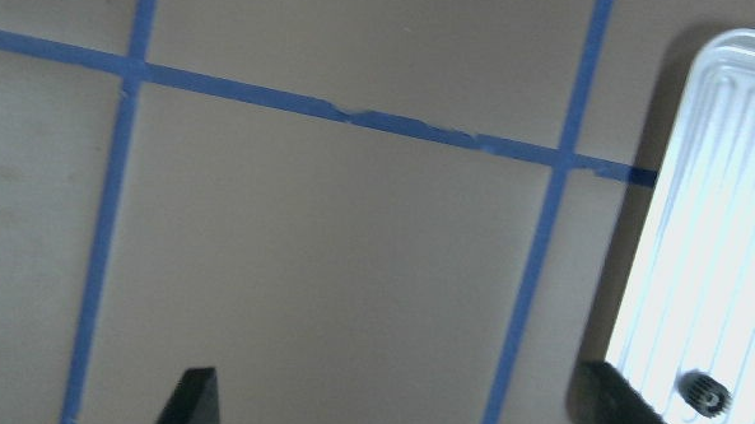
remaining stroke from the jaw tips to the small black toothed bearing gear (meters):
0.182
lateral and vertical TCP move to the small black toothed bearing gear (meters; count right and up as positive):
[+0.197, -0.099]
